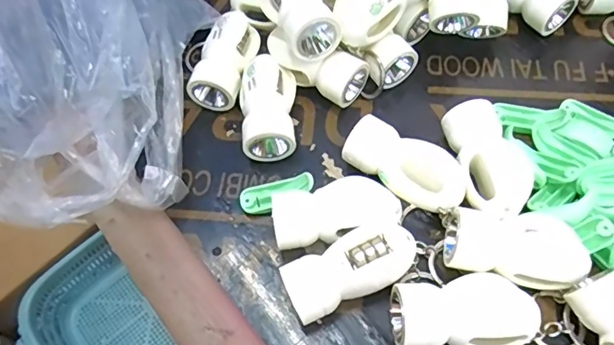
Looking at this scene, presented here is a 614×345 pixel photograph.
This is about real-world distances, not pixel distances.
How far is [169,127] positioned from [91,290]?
0.69 metres

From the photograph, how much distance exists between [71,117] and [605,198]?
0.26m

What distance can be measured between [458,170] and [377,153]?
44 millimetres

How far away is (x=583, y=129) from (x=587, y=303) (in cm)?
10.8

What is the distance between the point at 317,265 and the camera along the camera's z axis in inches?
9.50

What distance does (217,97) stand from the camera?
307 mm

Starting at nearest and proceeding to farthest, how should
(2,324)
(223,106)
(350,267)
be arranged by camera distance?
(350,267), (223,106), (2,324)

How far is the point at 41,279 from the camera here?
784 mm

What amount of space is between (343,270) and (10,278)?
792mm

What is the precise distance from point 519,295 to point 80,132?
21.1cm

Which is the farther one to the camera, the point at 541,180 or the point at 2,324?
the point at 2,324

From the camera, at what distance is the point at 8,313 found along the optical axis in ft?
2.80

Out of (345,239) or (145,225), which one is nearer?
(345,239)

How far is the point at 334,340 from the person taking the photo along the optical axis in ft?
0.81

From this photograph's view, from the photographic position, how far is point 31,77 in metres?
0.24

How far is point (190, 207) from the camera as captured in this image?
0.28 m

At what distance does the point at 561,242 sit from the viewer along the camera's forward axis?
24.7 centimetres

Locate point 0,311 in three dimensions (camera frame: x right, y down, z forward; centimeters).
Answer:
(-51.3, 23.4, 83.8)

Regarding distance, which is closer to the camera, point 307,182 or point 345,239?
point 345,239

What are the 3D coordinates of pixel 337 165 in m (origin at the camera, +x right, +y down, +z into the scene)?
(0.018, -0.004, 0.295)

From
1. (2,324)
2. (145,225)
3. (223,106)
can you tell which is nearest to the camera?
(145,225)

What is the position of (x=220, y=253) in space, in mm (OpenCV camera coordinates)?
(-47, 44, 271)

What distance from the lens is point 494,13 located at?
31.3 centimetres
